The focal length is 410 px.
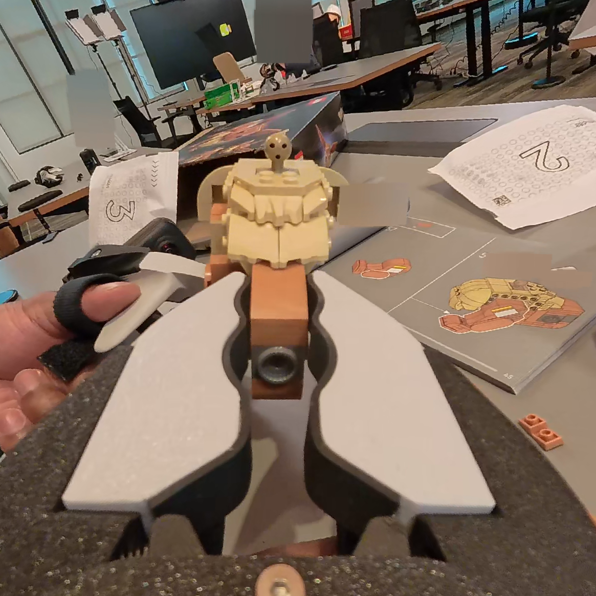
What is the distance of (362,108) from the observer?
279.1cm

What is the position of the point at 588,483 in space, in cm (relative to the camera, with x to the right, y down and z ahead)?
(11.1, 7.1, 16.3)

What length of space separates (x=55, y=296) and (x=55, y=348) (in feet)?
0.103

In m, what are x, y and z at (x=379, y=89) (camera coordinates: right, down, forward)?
(0.517, -1.365, 2.765)

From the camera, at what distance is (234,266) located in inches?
5.65

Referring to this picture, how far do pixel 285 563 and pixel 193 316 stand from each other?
0.210 feet

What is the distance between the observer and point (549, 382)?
0.674 ft

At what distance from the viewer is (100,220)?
1.713 ft

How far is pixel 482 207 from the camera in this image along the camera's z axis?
35.7 centimetres

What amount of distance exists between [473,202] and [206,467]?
36.0 cm

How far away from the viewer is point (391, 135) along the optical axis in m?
0.651

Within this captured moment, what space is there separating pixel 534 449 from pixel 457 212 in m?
0.339

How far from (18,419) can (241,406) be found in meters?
0.190

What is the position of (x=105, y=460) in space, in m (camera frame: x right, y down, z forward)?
(-0.033, 0.027, 0.066)

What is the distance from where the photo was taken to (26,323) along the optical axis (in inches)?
8.24

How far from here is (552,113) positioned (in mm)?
419

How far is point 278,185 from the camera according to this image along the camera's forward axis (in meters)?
0.133
